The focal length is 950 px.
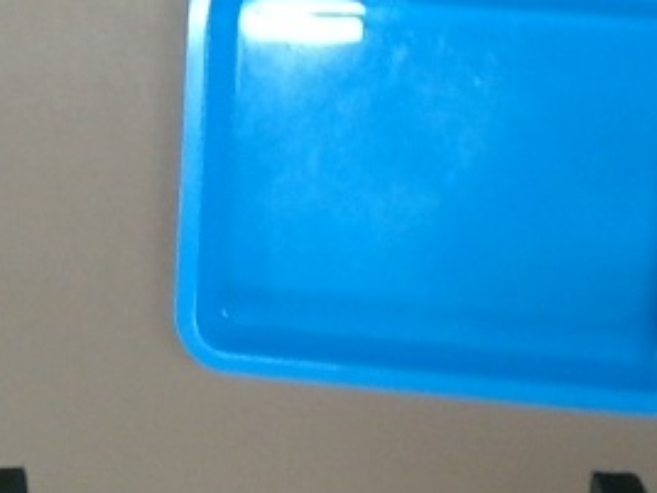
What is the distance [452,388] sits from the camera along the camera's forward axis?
0.605 metres

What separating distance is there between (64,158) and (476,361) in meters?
0.299

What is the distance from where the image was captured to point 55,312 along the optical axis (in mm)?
651

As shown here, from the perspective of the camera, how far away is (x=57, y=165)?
631 mm

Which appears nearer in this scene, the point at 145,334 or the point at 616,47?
the point at 616,47

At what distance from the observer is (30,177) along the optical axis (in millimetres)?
635

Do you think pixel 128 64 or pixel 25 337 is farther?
pixel 25 337

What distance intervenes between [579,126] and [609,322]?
0.127 m

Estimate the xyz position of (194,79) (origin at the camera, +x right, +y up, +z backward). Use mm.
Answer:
(-82, 103, -582)

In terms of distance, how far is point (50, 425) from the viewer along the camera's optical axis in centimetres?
66.8

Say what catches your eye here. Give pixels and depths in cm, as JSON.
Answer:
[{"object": "blue tray", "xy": [209, 315], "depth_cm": 62.2}]

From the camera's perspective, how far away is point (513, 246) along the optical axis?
0.604 metres

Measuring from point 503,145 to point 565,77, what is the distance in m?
0.057

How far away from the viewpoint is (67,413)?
2.182 ft

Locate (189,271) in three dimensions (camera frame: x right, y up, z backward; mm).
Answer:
(-87, -14, -608)

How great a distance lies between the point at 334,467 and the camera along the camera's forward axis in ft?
2.129

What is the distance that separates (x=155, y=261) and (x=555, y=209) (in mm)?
262

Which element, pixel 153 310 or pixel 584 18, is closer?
pixel 584 18
